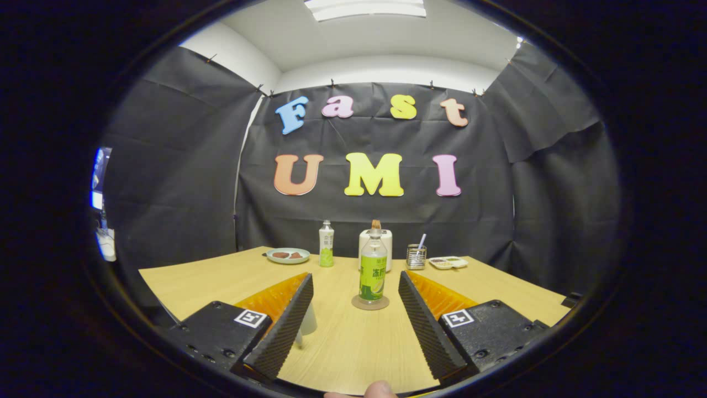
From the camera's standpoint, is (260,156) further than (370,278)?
Yes

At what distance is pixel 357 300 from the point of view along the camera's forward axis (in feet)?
1.242

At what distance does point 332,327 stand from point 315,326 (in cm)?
3.6

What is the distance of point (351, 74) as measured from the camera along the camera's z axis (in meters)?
1.176

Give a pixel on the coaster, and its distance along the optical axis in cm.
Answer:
[370,303], 36.4 cm

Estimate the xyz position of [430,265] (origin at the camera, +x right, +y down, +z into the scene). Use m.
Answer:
(0.304, 0.302, 0.665)

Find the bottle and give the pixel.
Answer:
(373, 271)

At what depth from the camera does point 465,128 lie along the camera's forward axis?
2.976 ft

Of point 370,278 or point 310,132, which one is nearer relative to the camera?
point 370,278

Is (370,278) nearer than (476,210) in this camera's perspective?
Yes

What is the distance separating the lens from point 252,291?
1.181 feet

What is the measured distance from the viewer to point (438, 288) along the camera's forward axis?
105 millimetres

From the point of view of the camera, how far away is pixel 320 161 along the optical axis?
999mm

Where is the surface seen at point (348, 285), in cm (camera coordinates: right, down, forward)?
(-3.1, 28.3, 47.7)

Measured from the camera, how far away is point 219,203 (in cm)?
86.0

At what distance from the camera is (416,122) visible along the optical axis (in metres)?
0.973

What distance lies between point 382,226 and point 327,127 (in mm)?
774

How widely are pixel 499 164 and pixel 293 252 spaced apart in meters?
1.293

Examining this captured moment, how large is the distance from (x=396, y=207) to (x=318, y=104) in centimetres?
97.1
